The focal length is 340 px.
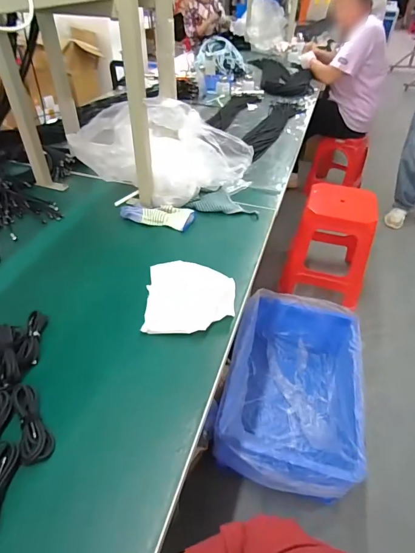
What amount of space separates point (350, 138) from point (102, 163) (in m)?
1.858

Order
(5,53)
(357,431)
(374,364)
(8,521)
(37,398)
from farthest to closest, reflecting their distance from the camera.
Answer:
(374,364) > (357,431) > (5,53) > (37,398) > (8,521)

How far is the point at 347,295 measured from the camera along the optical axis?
1666 mm

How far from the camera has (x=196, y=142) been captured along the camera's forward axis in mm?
853

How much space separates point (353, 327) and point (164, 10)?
3.737 feet

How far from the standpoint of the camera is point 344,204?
60.38 inches

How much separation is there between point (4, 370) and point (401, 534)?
134.9cm

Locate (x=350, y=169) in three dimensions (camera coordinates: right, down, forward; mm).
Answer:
(966, -724, 2299)

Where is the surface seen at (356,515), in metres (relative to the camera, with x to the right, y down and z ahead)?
(0.481, 0.771, 1.099)

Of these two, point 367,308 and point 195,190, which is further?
point 367,308

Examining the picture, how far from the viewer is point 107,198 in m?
0.944

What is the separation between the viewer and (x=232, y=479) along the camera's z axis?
3.671 feet

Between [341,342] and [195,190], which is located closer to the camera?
[195,190]

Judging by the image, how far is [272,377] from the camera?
140.5cm

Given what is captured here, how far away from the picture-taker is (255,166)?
112.0 centimetres

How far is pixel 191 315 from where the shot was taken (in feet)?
2.006

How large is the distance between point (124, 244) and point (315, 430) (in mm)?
948

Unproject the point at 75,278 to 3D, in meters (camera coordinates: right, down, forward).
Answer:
(-0.278, 0.003, 0.715)

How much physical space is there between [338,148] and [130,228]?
191.3cm

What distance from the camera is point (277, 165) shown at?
1117 millimetres

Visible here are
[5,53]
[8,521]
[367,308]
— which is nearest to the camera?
[8,521]

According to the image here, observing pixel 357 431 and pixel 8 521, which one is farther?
pixel 357 431

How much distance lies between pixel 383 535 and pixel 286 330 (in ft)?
2.503
